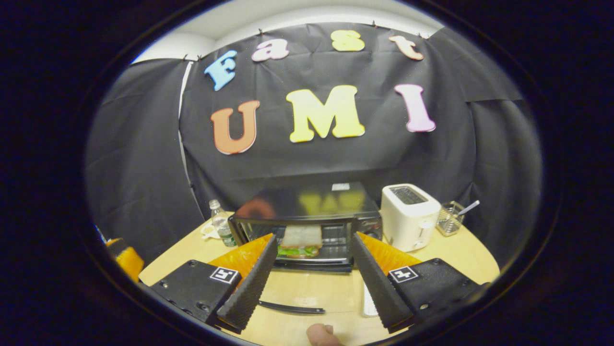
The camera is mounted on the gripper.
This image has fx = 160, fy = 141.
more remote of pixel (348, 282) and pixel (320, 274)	Pixel (320, 274).
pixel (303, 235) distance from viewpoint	41 cm.
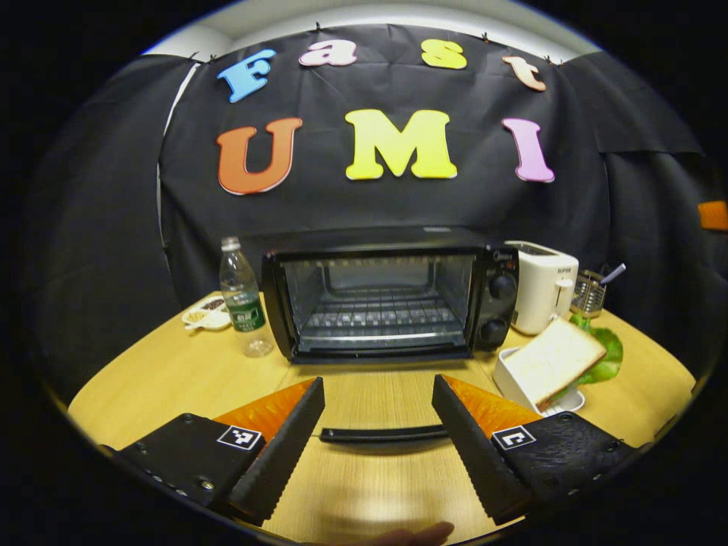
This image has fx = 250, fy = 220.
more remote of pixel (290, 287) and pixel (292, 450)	Pixel (290, 287).
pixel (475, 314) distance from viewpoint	30 cm.
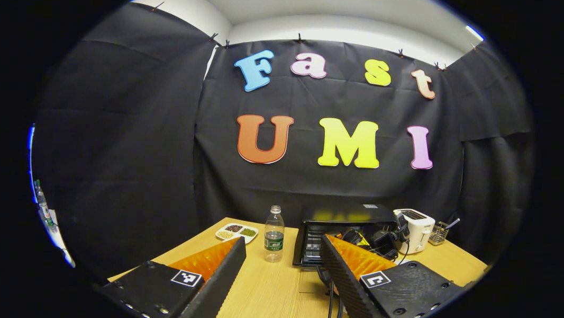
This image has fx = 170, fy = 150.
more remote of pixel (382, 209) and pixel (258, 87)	Pixel (258, 87).
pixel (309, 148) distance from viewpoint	87 cm.
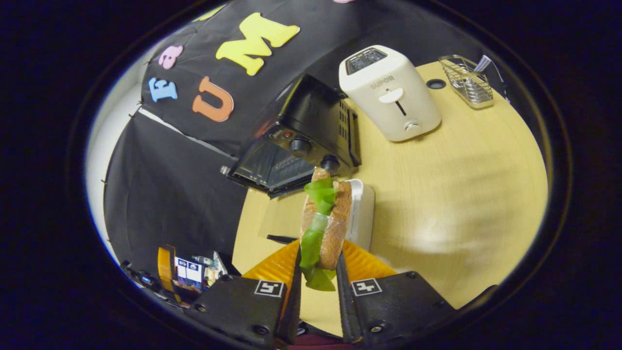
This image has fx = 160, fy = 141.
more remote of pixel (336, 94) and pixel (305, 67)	Pixel (305, 67).
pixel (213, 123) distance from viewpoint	81 cm.
